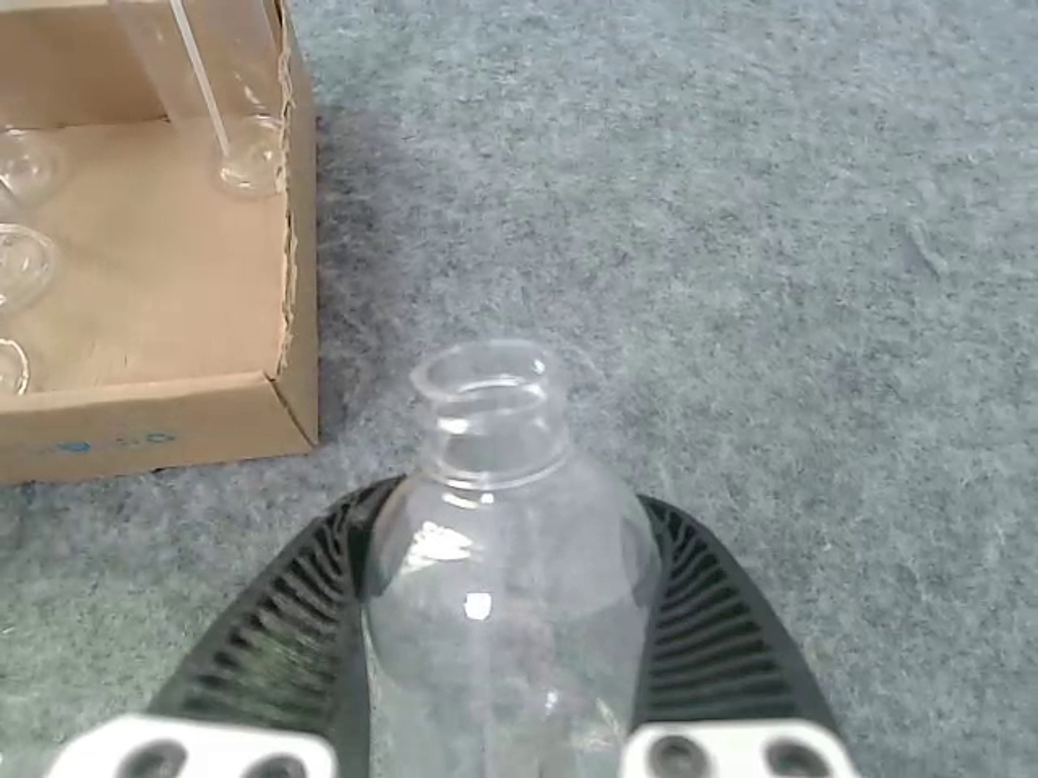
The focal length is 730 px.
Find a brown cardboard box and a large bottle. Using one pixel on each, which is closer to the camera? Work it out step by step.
Brown cardboard box: pixel (171, 336), depth: about 25.5 cm
Large bottle: pixel (513, 571), depth: about 11.4 cm
Depths: 11.4 < 25.5
Answer: large bottle
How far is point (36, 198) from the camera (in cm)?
28.1
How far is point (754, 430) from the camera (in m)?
0.237
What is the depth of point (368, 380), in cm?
24.9
